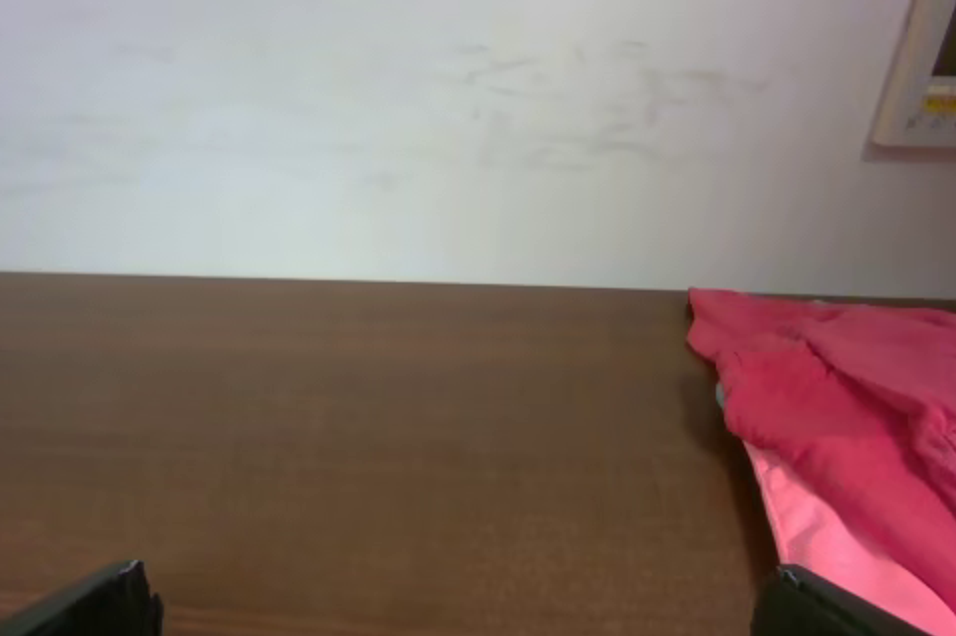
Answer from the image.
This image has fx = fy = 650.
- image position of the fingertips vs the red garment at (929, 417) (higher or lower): lower
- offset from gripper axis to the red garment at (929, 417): right by 23.5 cm, down by 8.8 cm
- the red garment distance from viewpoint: 32.0 cm
